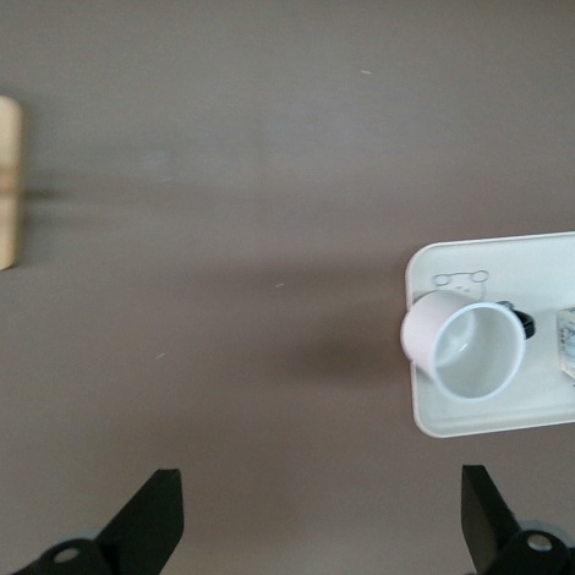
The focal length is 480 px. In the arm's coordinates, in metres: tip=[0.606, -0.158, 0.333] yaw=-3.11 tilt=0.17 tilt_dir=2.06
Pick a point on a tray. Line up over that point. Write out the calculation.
Tray: at (545, 274)
Where the gripper would land: (320, 282)
Error right in the picture ≈ 0.242 m
Error up in the picture ≈ 0.001 m
Picture right, in the arm's axes = (cos(yaw), sin(yaw)) = (cos(-3.11), sin(-3.11)) = (-1.000, -0.032)
Picture up, in the arm's axes = (-sin(yaw), cos(yaw)) = (0.032, -1.000)
Move = error right * picture right + error up * picture up = 0.242 * (-1.000, -0.032) + 0.001 * (0.032, -1.000) = (-0.242, -0.009) m
Goal = tip + move = (0.606, -0.158) + (-0.242, -0.009) = (0.364, -0.167) m
Distance to move = sqrt((-0.242)^2 + (-0.009)^2) = 0.242 m
Lined up before the move (within 0.02 m)? 0.242 >= 0.02, so no
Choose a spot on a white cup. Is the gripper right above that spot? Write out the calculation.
White cup: at (466, 343)
Where the gripper would land: (320, 282)
Error right in the picture ≈ 0.158 m
Error up in the picture ≈ -0.073 m
Picture right, in the arm's axes = (cos(yaw), sin(yaw)) = (cos(-3.11), sin(-3.11)) = (-1.000, -0.032)
Picture up, in the arm's axes = (-sin(yaw), cos(yaw)) = (0.032, -1.000)
Move = error right * picture right + error up * picture up = 0.158 * (-1.000, -0.032) + (-0.073) * (0.032, -1.000) = (-0.160, 0.068) m
Goal = tip + move = (0.606, -0.158) + (-0.160, 0.068) = (0.446, -0.090) m
Distance to move = sqrt((-0.160)^2 + 0.068^2) = 0.174 m
Lined up (within 0.02 m)? 0.174 >= 0.02, so no
